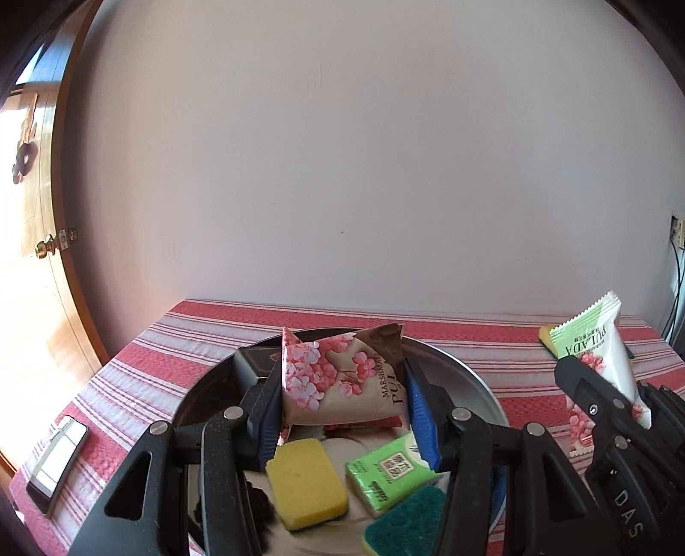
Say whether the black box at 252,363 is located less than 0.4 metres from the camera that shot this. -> Yes.
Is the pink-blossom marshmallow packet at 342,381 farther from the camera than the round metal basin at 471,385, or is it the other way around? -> round metal basin
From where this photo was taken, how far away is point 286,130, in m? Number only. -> 0.359
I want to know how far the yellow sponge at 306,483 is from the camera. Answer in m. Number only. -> 0.155
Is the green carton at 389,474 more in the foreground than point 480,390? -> Yes.
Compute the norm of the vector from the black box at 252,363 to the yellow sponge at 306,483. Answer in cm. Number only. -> 11.4
